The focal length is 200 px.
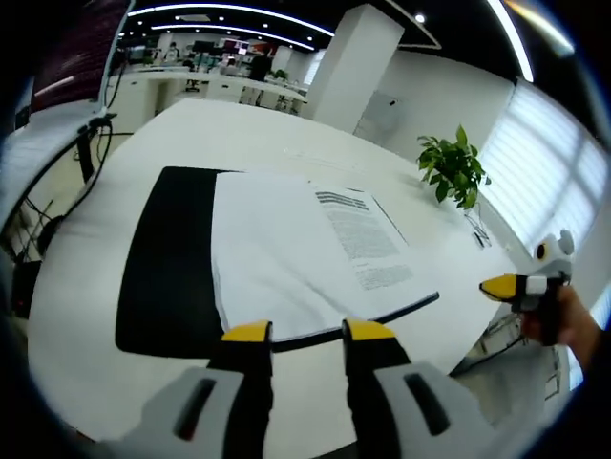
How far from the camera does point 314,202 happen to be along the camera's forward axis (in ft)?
1.199

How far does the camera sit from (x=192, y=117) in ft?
1.698

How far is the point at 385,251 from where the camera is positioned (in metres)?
0.333

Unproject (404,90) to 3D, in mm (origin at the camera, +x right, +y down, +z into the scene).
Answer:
(1667, -2387, 2562)

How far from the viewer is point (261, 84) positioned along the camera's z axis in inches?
79.47

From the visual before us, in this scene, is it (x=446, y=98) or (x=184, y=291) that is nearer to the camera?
(x=184, y=291)

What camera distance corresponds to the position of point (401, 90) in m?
2.607

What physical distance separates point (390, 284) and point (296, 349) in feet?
0.574

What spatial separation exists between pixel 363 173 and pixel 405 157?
8.542 ft

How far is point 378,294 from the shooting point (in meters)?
0.257

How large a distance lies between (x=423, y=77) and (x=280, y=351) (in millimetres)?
3818

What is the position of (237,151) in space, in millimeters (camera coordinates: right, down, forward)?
(-165, -180, 426)

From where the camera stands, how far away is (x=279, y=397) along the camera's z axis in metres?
0.134

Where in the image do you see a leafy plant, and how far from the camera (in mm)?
(453, 168), 668 mm

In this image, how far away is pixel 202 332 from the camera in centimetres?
15.3

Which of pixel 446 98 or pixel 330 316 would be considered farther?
pixel 446 98

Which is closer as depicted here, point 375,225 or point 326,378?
point 326,378

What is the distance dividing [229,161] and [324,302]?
33.4 centimetres
